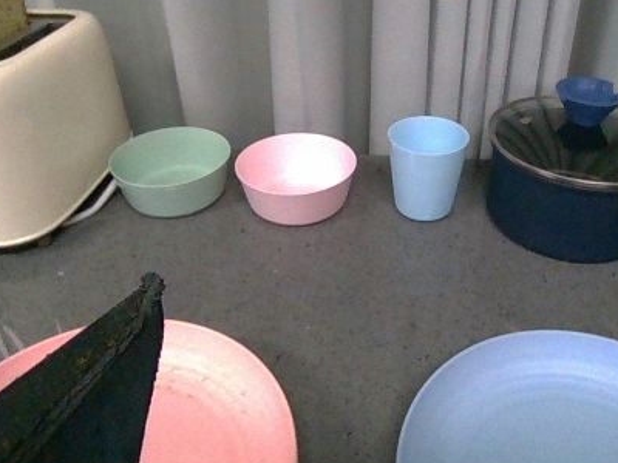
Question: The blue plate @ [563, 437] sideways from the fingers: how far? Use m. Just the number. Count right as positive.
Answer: 0.118

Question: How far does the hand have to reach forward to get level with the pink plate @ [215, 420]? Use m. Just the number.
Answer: 0.176

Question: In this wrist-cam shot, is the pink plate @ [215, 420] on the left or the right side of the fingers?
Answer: left

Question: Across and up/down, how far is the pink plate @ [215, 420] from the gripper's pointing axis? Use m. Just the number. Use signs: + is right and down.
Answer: -0.100, 0.260

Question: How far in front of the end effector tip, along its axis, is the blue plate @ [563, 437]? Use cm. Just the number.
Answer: 17.2

